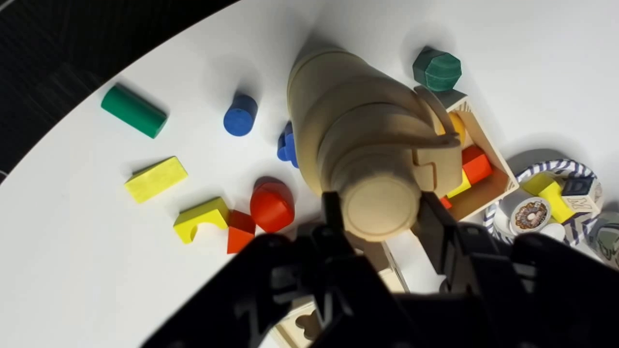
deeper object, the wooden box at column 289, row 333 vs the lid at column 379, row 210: The wooden box.
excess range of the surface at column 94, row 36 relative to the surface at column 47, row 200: 0.663 meters.
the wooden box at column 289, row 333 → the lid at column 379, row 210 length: 0.278 meters.
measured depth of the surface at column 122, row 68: 1.165 meters.
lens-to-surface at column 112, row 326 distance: 0.543 meters.
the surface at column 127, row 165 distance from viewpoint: 0.438 meters.
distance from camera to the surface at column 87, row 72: 1.165 meters.
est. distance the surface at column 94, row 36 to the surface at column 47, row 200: 0.883 meters.
